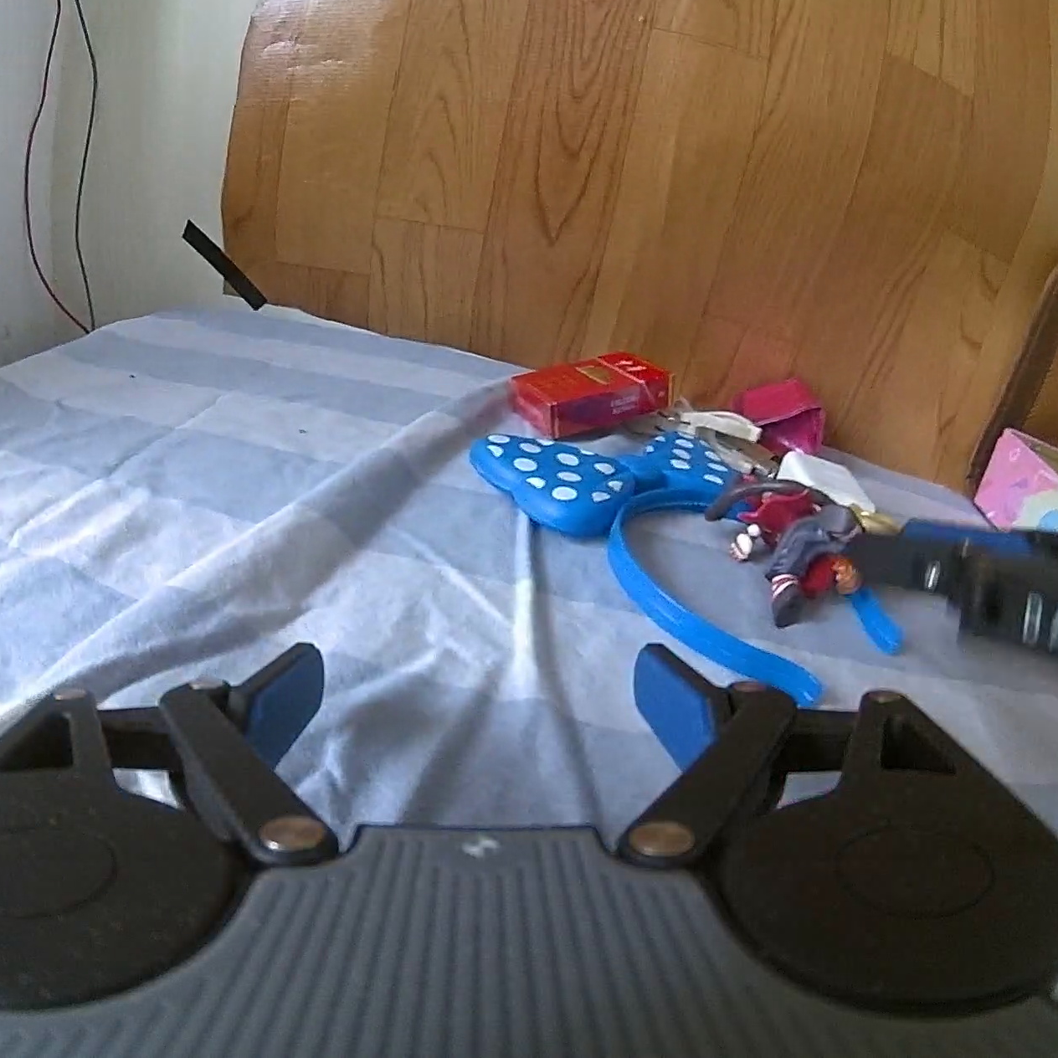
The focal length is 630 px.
If the pink pouch and the blue dotted bow headband traded places in a tray, with the pink pouch moving to where the blue dotted bow headband is, which way in the image would the pink pouch move, left or right?
=> left
Which way in the image would the blue dotted bow headband need to slide to cover the pink pouch, right or left?
=> right
